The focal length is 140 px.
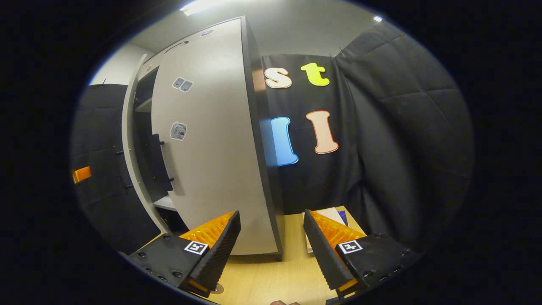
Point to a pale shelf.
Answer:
[163,203]

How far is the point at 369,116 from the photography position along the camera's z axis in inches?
26.42

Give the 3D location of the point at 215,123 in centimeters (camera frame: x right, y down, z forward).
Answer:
(-12.0, -7.9, 26.6)

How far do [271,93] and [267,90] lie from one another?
0.041 metres

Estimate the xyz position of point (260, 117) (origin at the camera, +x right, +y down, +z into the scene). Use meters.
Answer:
(-0.026, -0.098, 0.297)

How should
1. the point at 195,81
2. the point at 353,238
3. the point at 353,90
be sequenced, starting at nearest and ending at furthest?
the point at 353,238
the point at 195,81
the point at 353,90

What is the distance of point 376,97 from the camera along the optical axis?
1.813 ft

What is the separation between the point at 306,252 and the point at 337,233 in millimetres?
568

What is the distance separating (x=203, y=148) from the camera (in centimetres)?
27.2

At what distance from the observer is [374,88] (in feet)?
1.773

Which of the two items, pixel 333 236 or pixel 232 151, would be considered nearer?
pixel 333 236

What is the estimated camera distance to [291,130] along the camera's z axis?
84.7 centimetres

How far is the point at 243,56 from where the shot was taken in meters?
0.241

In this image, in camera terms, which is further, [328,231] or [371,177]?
[371,177]

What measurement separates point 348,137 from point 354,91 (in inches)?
15.51

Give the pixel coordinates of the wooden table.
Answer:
(275,275)

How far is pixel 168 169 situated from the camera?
0.888ft

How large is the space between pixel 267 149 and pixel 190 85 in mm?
271

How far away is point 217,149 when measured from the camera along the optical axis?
27.6 cm
